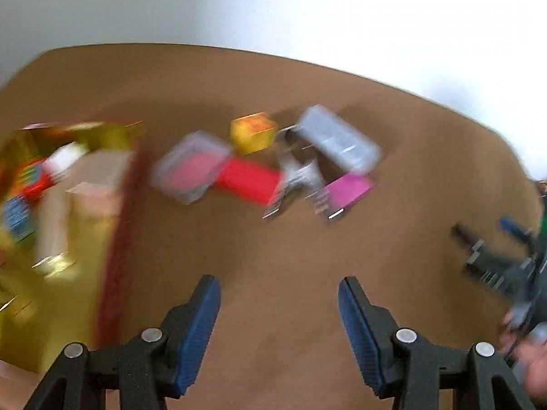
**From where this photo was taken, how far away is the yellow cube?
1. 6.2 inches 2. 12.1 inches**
2.

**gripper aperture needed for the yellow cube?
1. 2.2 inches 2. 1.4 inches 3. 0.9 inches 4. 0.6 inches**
1.

